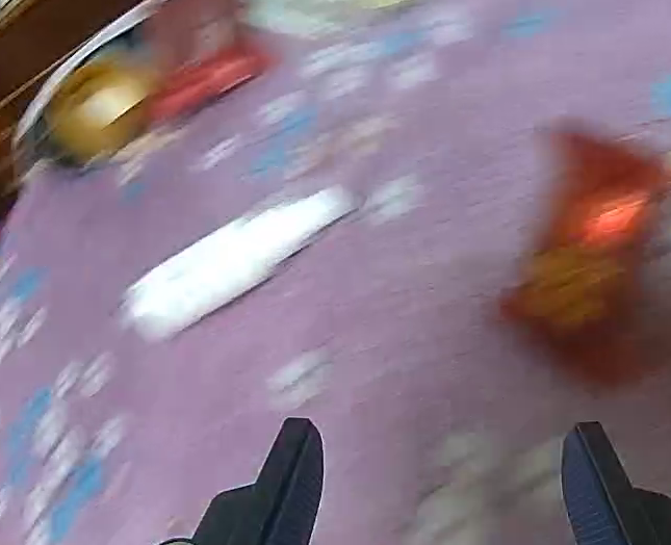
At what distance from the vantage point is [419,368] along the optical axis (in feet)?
0.721

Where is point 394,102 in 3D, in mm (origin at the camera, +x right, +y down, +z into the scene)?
(28, -83, 304)

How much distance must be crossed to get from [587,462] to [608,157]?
0.116 m

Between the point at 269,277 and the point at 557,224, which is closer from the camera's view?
the point at 557,224

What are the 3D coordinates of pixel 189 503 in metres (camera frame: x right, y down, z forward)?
(-0.061, 0.092, 0.242)

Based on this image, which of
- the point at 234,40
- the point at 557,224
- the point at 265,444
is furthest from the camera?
the point at 234,40

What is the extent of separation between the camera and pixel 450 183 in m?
0.258

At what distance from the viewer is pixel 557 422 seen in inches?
7.17

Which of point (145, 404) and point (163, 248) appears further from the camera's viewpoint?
point (163, 248)

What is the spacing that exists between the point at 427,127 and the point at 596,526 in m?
0.227

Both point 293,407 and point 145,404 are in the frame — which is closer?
point 293,407

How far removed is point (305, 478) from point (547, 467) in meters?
0.107

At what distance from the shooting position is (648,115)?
22.5cm

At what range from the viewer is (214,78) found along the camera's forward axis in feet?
1.309

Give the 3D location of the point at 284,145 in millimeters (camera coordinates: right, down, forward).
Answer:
(-28, -68, 338)

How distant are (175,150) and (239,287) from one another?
0.163 m

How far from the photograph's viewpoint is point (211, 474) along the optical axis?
244 millimetres

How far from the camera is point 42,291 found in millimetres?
403

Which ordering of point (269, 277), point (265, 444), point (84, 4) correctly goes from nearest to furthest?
1. point (265, 444)
2. point (269, 277)
3. point (84, 4)

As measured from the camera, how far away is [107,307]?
34.8 centimetres

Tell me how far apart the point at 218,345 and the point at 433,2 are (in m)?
0.225

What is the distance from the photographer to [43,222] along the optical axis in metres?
0.458

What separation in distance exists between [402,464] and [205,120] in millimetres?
276
